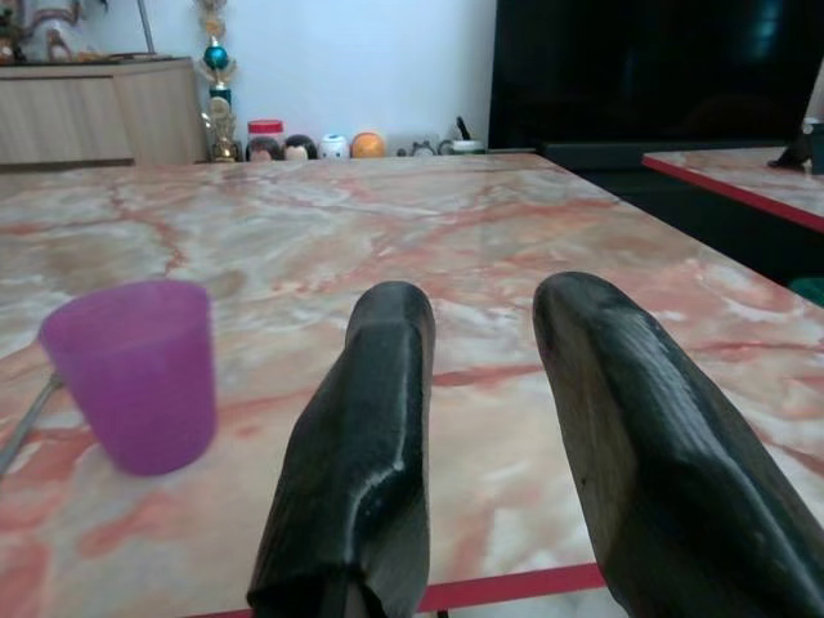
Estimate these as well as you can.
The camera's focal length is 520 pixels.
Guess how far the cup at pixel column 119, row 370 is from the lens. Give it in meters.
The depth is 0.227m.
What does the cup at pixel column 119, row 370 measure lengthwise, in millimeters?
I'd say 97mm.
